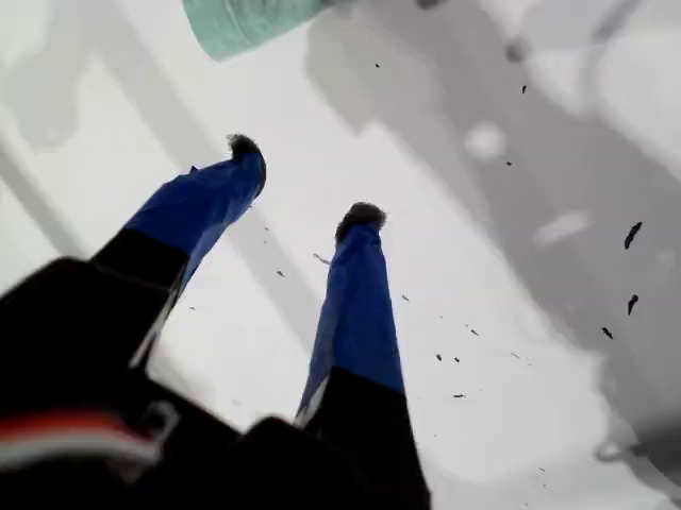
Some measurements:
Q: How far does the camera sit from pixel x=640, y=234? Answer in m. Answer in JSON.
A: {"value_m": 0.173}
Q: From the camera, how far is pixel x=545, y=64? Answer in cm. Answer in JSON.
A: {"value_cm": 15.5}
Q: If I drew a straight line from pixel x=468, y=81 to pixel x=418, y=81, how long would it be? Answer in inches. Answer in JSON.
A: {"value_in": 0.6}
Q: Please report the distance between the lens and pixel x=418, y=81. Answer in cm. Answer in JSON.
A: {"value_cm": 17.4}
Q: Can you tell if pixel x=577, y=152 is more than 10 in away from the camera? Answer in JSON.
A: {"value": false}
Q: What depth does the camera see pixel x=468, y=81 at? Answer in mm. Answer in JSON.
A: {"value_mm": 167}
